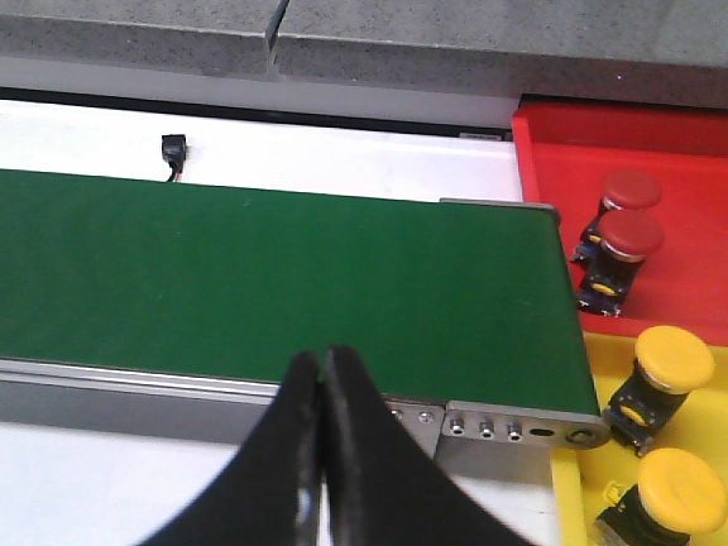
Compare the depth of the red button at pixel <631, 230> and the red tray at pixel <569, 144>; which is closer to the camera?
red button
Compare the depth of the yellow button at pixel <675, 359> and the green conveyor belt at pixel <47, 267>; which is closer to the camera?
yellow button
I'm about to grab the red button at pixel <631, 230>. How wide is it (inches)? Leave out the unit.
1.4
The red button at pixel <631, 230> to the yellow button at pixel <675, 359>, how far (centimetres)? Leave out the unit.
9.5
